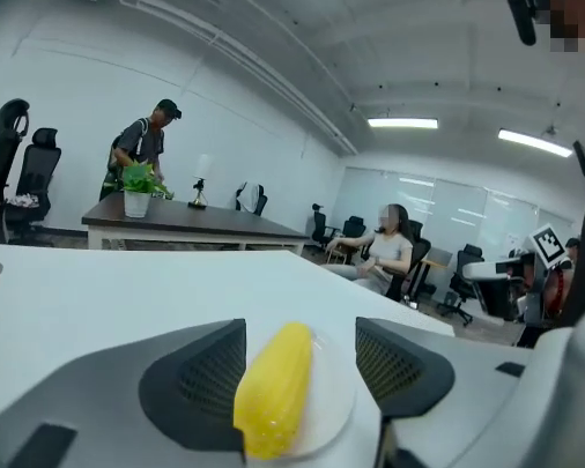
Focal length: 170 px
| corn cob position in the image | (x=273, y=392) |
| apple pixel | no apple in view |
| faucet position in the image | not in this picture |
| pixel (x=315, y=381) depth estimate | 0.16 m |
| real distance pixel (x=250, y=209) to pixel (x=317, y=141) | 2.34 m |
